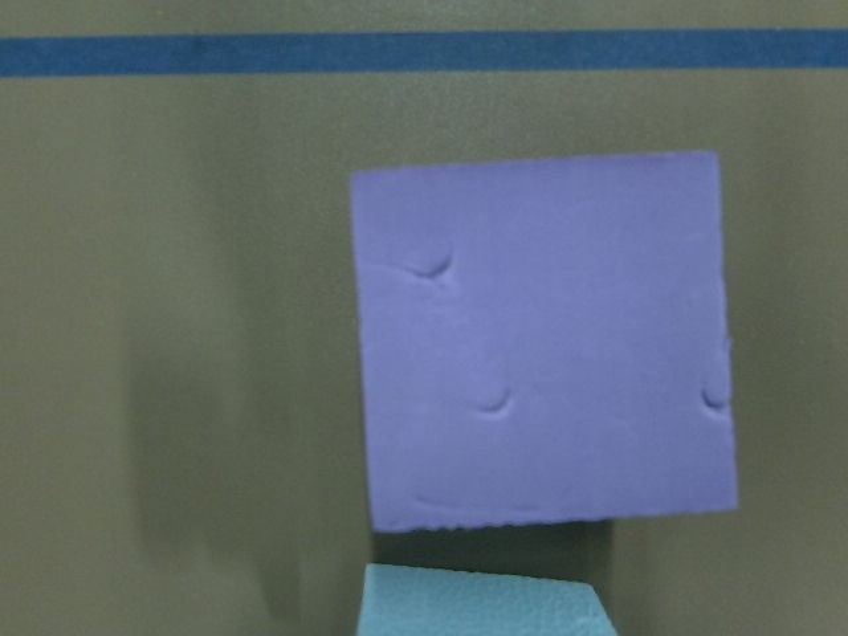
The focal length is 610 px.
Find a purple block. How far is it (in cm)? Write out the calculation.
Position in the image: (545, 338)
Edge pixels: (362, 352), (726, 330)
Size in pixels = √((726 − 362)² + (352 − 330)²) = 365 px
Real size ≈ 6.0 cm
Depth = focal length × real size / size in pixels = 610 × 6.0 / 365 = 10.0 cm
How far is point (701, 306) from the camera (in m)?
0.101
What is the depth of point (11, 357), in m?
0.161
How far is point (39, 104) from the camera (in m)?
0.159
